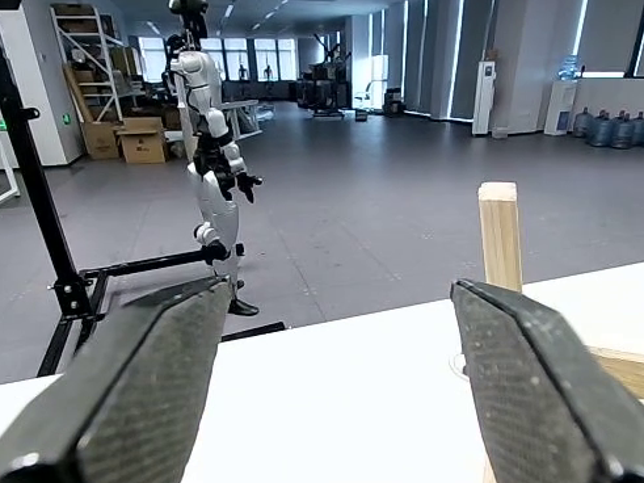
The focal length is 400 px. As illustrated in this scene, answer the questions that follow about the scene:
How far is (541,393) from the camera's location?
2.25 inches

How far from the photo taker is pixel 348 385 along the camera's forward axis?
405 mm

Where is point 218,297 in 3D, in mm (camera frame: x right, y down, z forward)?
(-25, 14, 96)

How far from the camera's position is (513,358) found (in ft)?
0.218

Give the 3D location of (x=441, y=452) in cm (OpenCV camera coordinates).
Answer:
(10.2, 18.0, 32.2)

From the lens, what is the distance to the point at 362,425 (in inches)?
13.98

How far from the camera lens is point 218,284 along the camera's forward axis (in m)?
0.097

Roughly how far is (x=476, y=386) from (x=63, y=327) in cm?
182.0

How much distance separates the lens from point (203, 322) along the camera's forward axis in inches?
3.49

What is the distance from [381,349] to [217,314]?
38.8 centimetres

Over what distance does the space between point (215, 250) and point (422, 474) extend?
1.511 meters

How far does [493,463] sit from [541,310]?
0.106ft

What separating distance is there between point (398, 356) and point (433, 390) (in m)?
0.062

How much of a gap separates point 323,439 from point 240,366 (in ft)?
0.450

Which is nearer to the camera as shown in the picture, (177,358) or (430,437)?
(177,358)

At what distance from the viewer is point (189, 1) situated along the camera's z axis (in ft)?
4.642

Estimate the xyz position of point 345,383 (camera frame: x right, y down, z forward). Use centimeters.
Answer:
(2.5, 15.0, 40.7)

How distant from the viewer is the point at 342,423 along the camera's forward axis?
35.8 cm

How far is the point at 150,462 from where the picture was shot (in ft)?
0.209
